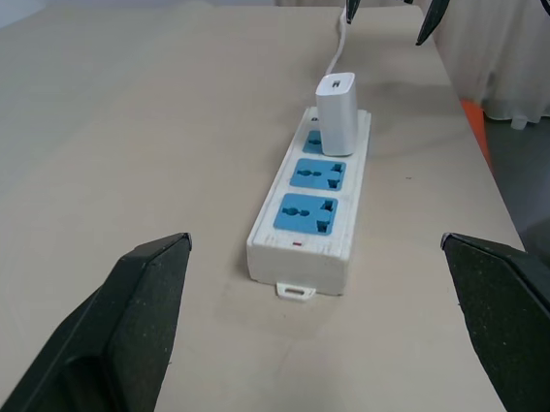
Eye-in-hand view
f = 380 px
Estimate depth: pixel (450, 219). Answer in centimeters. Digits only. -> 25.9
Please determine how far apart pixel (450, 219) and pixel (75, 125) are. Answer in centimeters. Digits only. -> 37.0
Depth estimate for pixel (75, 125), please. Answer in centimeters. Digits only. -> 40.2
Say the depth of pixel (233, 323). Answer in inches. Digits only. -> 8.2
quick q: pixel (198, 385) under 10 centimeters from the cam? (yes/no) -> no
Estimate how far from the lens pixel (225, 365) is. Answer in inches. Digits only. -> 7.5
